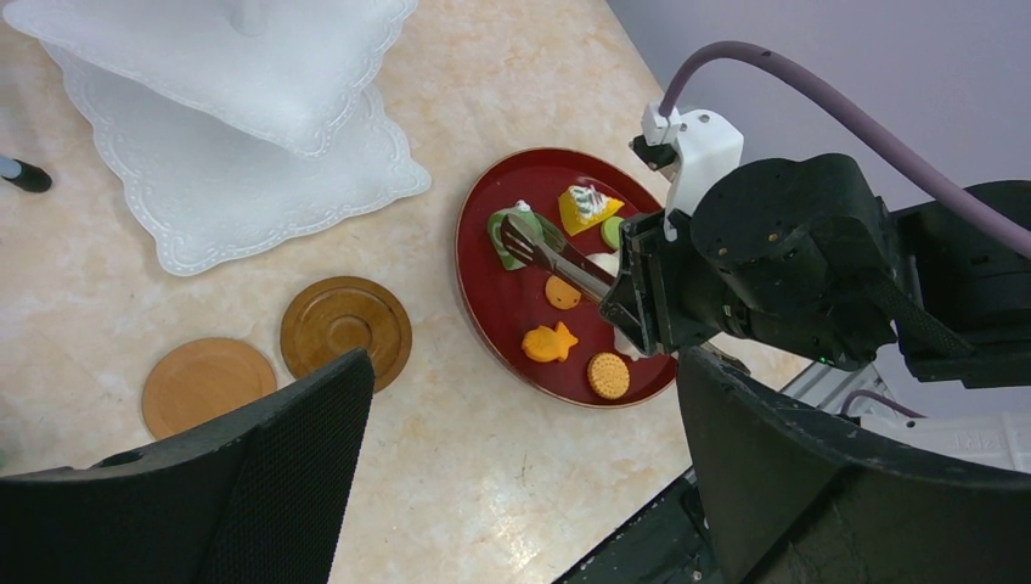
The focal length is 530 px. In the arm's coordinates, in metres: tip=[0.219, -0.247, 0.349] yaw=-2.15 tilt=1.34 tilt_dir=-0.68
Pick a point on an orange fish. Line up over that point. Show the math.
Orange fish: pixel (546, 343)
Going straight down, the gripper lands at: (354, 480)
Offset right in the image ≈ 0.162 m
Offset up in the image ≈ 0.134 m
Image right, in the arm's axes = (cos(yaw), sin(yaw)) = (cos(-2.15), sin(-2.15)) = (-0.547, -0.837)
Image up, in the arm's axes = (-sin(yaw), cos(yaw)) = (0.837, -0.547)
Move = offset right * image right + offset up * image up = 0.162 * (-0.547, -0.837) + 0.134 * (0.837, -0.547) = (0.024, -0.209) m
New position = tip + move = (0.219, -0.247) + (0.024, -0.209) = (0.243, -0.456) m
Distance to move = sqrt(0.024^2 + (-0.209)^2) = 0.210 m
Lined up to begin with (within 0.02 m)? 0.210 >= 0.02, so no
